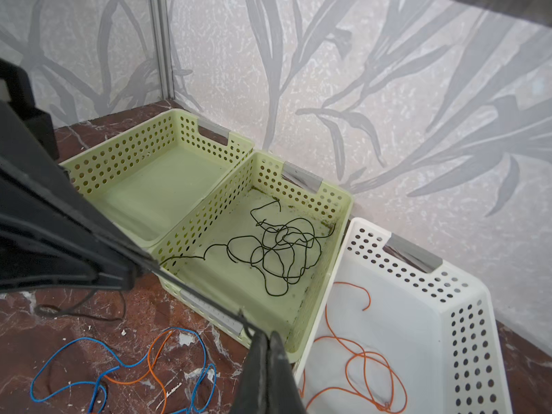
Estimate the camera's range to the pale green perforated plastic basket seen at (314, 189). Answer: ~17.9 in
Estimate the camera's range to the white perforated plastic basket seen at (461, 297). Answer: ~14.7 in
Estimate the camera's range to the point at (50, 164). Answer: ~3.3 in
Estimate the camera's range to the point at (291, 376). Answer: ~2.7 in
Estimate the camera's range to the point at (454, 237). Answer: ~17.6 in
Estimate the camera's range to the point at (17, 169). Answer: ~2.9 in
